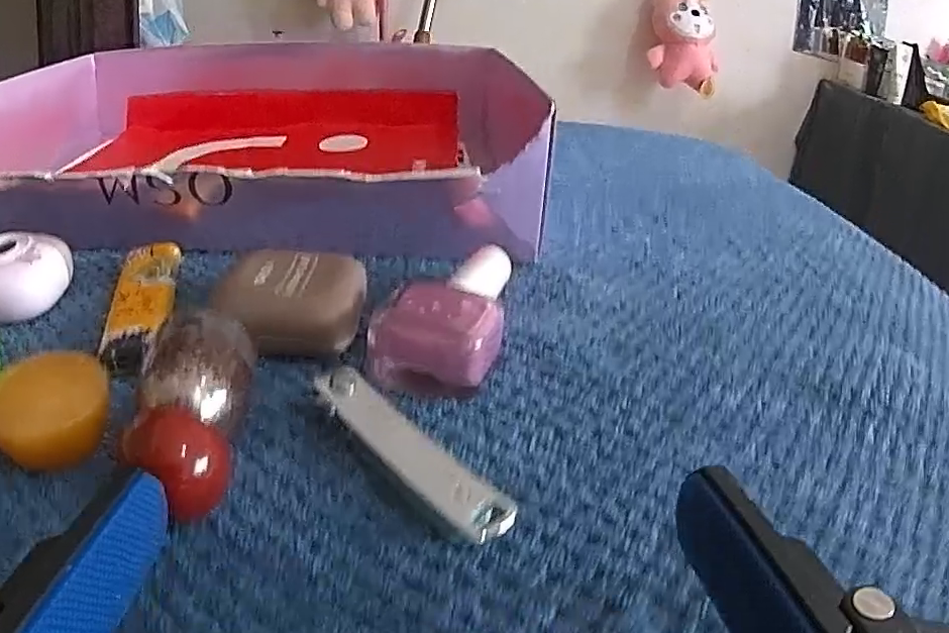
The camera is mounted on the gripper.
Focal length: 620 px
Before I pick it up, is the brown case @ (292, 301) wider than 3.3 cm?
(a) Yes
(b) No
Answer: a
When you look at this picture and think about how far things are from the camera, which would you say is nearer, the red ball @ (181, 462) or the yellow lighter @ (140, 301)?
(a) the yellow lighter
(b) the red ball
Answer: b
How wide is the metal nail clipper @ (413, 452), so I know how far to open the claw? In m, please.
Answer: 0.015 m
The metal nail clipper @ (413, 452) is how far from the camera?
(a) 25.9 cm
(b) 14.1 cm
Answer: b
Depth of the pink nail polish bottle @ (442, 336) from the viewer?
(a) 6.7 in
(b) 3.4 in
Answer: a
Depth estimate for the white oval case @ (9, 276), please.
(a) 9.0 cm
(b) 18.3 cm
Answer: b
